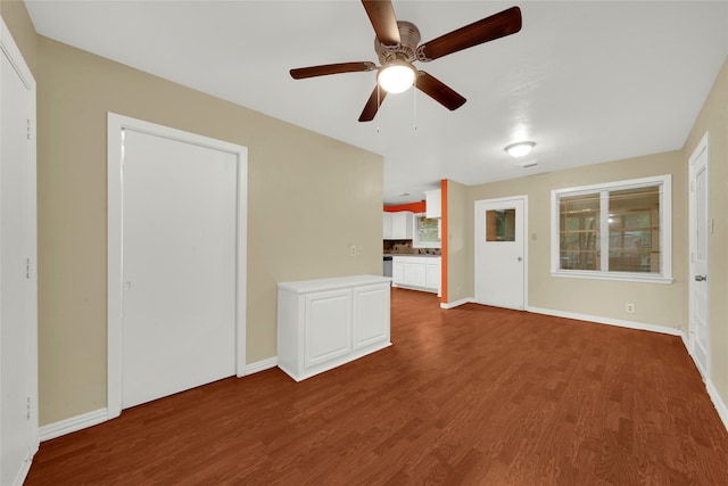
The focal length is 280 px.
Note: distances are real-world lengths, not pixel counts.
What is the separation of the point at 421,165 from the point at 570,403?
3.32 metres

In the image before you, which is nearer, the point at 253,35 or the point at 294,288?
the point at 253,35

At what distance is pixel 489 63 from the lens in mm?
1862

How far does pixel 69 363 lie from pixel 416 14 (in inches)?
115

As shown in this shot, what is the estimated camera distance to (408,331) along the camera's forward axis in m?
3.75

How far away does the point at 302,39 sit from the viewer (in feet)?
5.49

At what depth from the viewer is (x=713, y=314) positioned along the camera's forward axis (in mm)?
2166

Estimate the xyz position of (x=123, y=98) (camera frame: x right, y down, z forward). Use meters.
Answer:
(-1.67, -1.01, 1.92)

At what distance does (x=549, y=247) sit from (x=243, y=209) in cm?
467

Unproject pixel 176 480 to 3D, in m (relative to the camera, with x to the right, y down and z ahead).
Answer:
(-0.94, 1.19, 1.38)

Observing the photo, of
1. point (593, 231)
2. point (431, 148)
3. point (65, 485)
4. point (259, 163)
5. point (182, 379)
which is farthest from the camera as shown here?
point (593, 231)

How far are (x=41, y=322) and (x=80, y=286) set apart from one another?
25cm

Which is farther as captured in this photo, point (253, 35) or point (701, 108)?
point (701, 108)

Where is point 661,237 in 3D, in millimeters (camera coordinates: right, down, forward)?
(3968, -76, 3684)

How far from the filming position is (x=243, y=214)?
2.45 metres

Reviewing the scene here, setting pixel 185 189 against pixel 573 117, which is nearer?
pixel 185 189

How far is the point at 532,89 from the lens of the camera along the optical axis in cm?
217

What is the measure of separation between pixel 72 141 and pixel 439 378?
319 cm

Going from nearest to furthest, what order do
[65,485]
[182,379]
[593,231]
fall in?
[65,485], [182,379], [593,231]

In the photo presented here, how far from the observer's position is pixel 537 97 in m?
2.29

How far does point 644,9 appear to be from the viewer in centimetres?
144

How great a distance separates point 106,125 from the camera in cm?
185

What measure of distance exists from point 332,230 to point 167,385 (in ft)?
6.50
